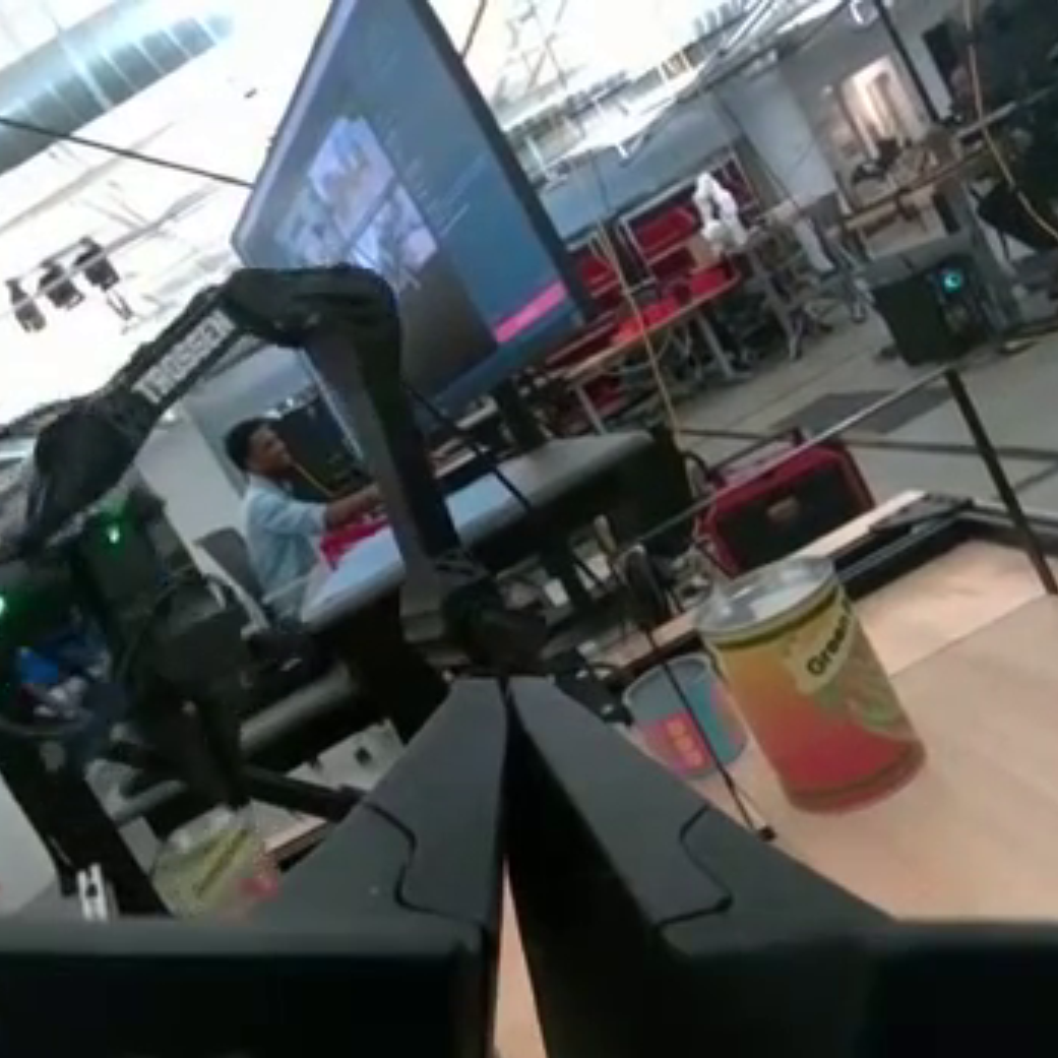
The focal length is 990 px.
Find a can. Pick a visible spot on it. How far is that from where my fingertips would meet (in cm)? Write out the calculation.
Where the fingertips would meet: at (508, 725), depth: about 10.9 cm
Can: at (815, 699), depth: about 45.0 cm
Forward = object depth - fingertip depth = 45.0 - 10.9 = 34.1 cm
Right of the fingertips: about 17.3 cm
Down from the fingertips: about 4.6 cm
Total distance = sqrt(forward^2 + right^2 + down^2) = sqrt(34.1^2 + 17.3^2 + 4.6^2) = 38.5 cm
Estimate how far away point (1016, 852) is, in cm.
37.5
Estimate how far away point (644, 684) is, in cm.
69.4
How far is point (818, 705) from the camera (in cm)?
45.0
